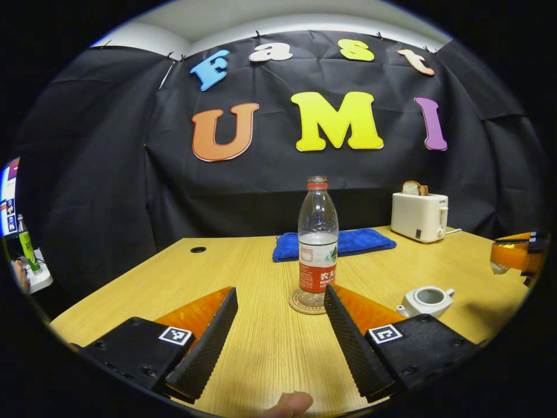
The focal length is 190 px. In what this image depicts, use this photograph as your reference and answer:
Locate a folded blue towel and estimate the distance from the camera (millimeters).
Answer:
[360, 241], 464 millimeters

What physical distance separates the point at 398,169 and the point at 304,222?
1.946 feet

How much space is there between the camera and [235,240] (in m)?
0.631

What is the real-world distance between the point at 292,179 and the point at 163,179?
1.833ft

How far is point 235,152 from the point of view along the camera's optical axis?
0.652m

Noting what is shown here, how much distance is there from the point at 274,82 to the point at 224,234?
0.746 meters

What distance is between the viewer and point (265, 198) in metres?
0.649

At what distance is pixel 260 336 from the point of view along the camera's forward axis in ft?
0.590

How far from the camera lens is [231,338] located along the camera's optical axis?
173 mm

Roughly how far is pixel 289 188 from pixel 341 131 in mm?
315

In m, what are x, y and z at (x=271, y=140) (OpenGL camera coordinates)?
(-0.025, 0.284, -0.632)

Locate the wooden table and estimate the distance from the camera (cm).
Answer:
[215,273], 37.3 cm

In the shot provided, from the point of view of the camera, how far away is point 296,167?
2.053 ft

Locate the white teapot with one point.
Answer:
(426, 301)

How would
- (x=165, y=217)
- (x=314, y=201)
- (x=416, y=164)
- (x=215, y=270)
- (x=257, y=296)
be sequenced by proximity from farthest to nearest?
(x=165, y=217) > (x=416, y=164) > (x=215, y=270) > (x=257, y=296) > (x=314, y=201)

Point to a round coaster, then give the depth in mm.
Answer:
(302, 307), 236 mm

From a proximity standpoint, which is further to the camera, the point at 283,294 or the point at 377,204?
the point at 377,204

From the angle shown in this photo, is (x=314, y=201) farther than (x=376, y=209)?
No

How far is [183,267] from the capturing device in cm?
39.2

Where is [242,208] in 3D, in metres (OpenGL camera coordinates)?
(-0.133, 0.001, -0.668)

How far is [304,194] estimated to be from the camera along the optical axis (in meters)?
0.631
